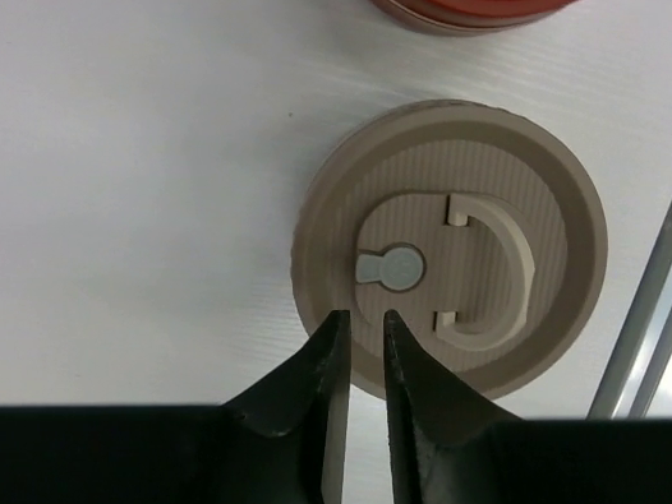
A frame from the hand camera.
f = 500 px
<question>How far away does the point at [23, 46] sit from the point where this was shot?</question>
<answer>That's 8.3 inches.</answer>
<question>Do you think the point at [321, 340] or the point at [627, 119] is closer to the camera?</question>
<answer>The point at [321, 340] is nearer the lens.</answer>
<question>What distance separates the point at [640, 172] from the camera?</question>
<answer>I'd say 9.0 inches.</answer>
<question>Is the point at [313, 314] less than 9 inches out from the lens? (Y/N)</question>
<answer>Y</answer>
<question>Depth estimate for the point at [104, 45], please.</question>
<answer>I'd estimate 8.3 inches.</answer>
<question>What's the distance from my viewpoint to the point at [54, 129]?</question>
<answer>It's roughly 8.7 inches from the lens.</answer>
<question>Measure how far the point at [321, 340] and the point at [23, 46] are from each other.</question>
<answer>Roughly 7.5 inches in a straight line.</answer>
